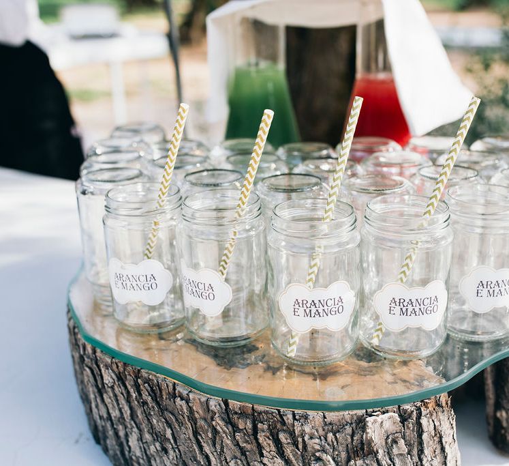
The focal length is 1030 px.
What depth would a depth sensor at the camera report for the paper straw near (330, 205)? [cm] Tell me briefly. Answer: 75.7 centimeters, roughly.
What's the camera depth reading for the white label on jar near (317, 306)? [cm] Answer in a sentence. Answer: I'd say 75.6 centimeters.
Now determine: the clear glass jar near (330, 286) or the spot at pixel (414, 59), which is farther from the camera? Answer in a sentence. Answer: The spot at pixel (414, 59) is the more distant one.
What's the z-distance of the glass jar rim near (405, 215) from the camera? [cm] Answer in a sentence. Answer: I'd estimate 81.4 centimeters.
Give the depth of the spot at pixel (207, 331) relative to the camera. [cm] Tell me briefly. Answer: Estimated at 81.9 centimeters.
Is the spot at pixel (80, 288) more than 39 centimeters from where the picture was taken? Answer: Yes.
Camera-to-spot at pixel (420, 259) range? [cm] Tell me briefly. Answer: About 78.8 centimeters.
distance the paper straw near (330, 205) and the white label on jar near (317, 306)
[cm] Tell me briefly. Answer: Roughly 7.5 centimeters.
